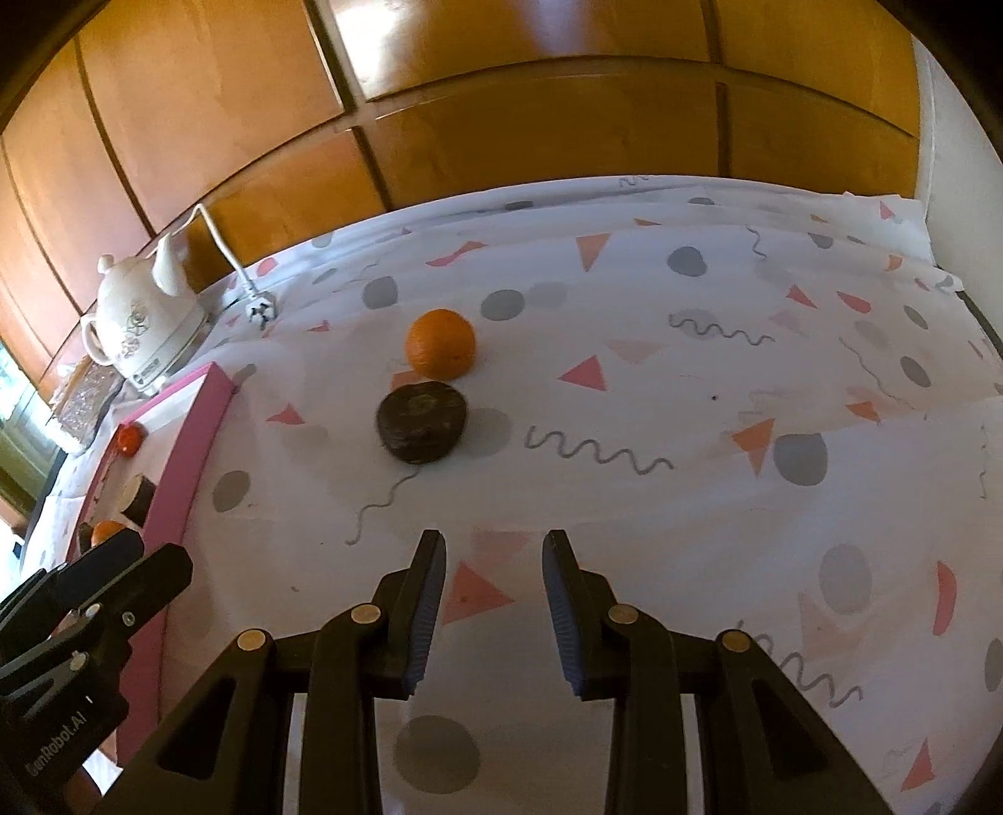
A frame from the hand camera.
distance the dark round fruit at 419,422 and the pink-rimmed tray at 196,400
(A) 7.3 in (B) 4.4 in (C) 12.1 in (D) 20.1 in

(A)

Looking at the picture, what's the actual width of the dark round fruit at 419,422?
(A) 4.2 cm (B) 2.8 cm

(A)

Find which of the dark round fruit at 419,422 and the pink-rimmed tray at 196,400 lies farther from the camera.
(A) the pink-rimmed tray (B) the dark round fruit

(A)

